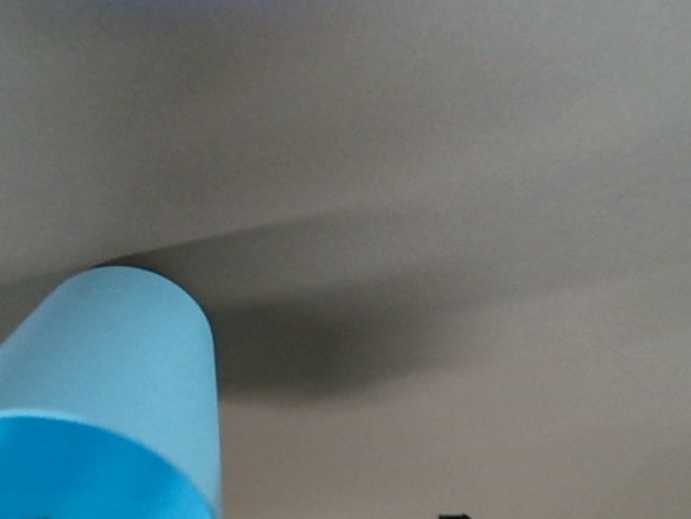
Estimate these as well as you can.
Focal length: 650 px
For the point at (x=489, y=122) versus the point at (x=410, y=417), the deeper object is the point at (x=410, y=417).
Seen from the camera, the point at (x=324, y=310) lies further off than the point at (x=322, y=91) by about 3.3 cm.
The estimated depth of the point at (x=646, y=388) from the camera is 24.3 cm.
Measured point to point, the point at (x=410, y=417) and the point at (x=322, y=91) are 12.3 cm apart.
distance from the point at (x=37, y=115) to the point at (x=324, y=310) is roughly 10.6 cm
